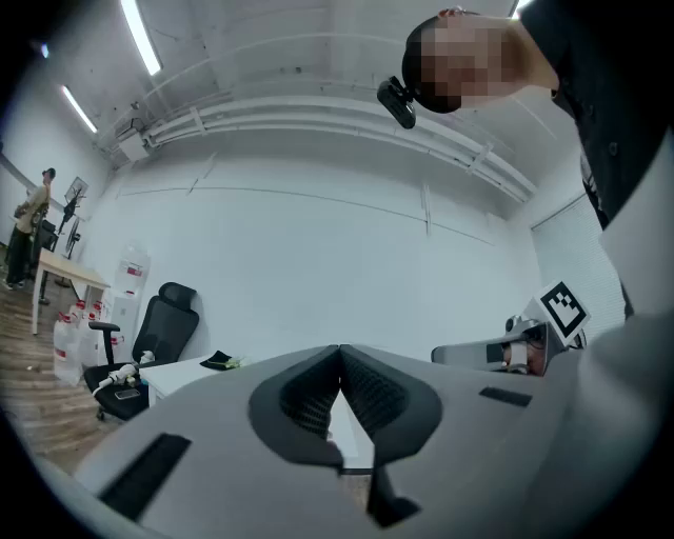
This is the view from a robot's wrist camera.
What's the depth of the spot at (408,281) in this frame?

111.5 centimetres

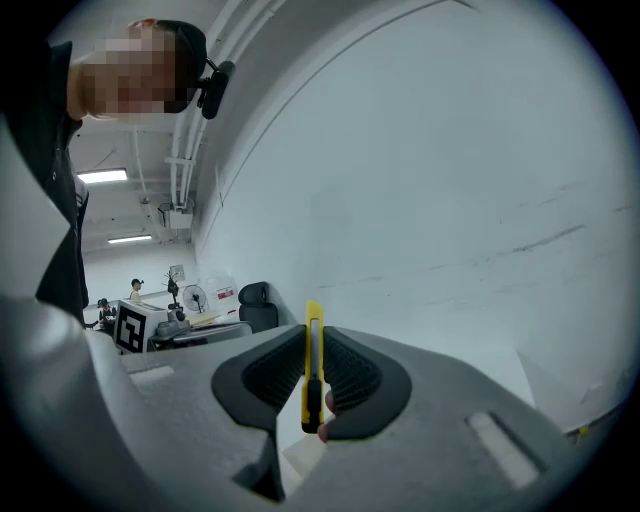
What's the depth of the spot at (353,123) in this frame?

46.7 centimetres

